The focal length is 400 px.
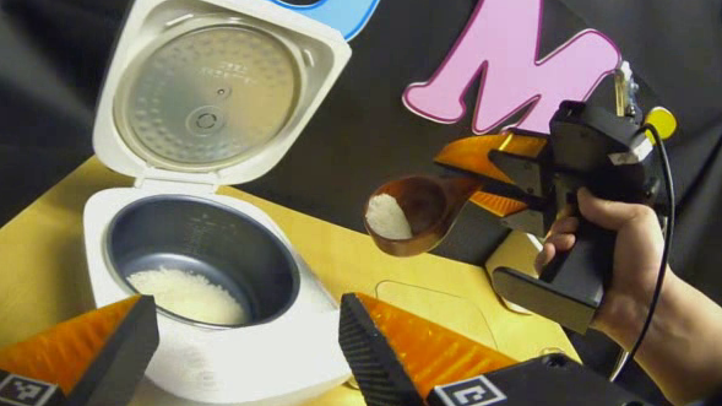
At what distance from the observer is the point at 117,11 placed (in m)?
0.438

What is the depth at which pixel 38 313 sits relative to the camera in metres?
0.315

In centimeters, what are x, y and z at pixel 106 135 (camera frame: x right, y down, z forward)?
(-23.9, -6.6, 30.9)

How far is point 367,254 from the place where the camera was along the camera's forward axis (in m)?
0.802

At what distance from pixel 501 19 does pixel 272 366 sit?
0.582 meters

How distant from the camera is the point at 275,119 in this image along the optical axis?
42.4 centimetres

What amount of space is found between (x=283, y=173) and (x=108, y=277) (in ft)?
1.528

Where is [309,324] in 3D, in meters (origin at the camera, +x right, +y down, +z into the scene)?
(-0.036, 0.113, 0.307)

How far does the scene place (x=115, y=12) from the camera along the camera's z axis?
44.0cm

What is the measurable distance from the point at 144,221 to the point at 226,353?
0.221 m

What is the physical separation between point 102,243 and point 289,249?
20.7 cm

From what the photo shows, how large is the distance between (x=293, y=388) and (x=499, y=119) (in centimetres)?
57.7

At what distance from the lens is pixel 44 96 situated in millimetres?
518

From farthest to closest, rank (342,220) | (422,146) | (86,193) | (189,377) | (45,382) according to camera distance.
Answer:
(342,220) → (422,146) → (86,193) → (189,377) → (45,382)

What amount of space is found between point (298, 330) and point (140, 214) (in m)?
0.219

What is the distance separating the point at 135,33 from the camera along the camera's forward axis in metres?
0.245

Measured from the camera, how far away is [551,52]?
56.4cm

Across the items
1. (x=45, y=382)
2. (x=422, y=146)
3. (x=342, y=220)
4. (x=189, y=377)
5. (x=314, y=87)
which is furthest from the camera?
(x=342, y=220)

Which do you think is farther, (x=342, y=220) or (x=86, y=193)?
(x=342, y=220)

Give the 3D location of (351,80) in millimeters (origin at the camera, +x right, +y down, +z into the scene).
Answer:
(-10, -211, 578)

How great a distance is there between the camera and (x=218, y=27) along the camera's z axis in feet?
0.965

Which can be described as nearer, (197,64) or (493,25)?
(197,64)

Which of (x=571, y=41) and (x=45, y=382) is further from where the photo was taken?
(x=571, y=41)
